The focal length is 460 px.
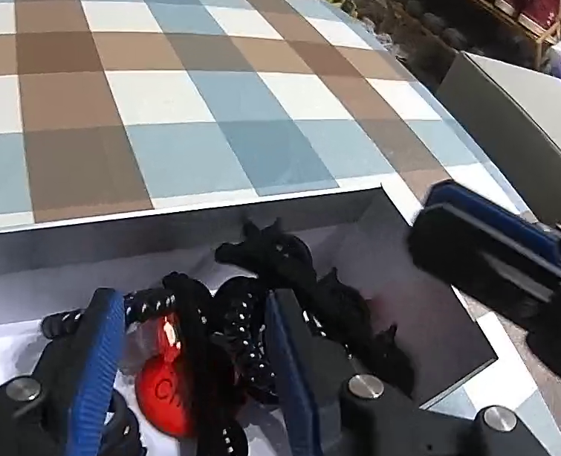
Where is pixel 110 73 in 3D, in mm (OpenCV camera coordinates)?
(-119, -110, 296)

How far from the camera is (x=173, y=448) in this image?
15.9cm

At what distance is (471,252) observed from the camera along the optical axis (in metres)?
0.115

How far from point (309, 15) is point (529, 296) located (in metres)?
0.479

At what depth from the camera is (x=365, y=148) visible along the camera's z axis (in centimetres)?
34.6

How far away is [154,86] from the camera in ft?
0.994

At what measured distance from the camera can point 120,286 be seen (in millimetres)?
172

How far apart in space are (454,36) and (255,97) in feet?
4.399

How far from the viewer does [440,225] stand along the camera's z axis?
11.9cm

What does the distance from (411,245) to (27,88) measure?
10.10 inches

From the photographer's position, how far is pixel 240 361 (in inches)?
6.32

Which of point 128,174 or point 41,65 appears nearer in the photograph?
point 128,174

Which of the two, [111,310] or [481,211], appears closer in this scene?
[111,310]

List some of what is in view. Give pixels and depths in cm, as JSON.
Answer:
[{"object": "checked tablecloth", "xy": [45, 99], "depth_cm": 25.5}, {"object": "gray box", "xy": [216, 222], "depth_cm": 16.9}, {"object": "red tag", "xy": [168, 396], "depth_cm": 16.5}]

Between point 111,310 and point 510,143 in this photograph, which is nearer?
point 111,310

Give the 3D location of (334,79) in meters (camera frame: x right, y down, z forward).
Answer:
(0.053, -0.134, 0.407)

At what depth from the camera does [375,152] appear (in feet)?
1.142

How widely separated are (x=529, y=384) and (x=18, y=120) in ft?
1.179
